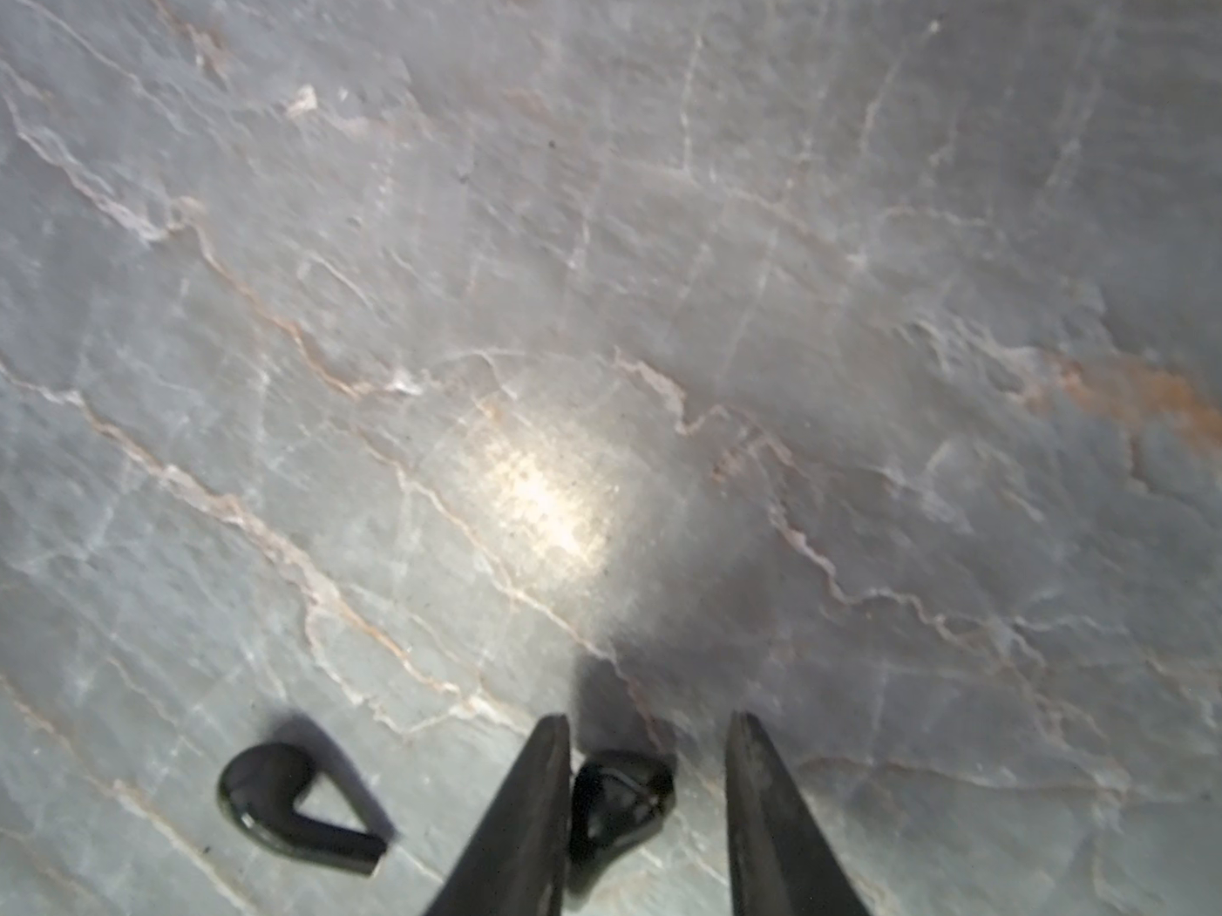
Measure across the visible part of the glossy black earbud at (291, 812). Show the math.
Actual span ≈ 2.7 cm
Edges: (240, 753), (340, 868)
Span in pixels = √((340 - 240)² + (868 - 753)²) = 152 px
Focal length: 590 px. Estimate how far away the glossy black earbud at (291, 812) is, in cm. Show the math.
Depth = focal length · actual span / span in pixels = 590 · 2.7 / 152 = 10.5 cm
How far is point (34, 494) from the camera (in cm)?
11.6
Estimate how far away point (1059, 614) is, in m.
0.084
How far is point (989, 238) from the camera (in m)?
0.078
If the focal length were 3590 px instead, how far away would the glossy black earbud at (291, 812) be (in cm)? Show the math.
Depth = focal length · actual span / span in pixels = 3590 · 2.7 / 152 = 63.8 cm
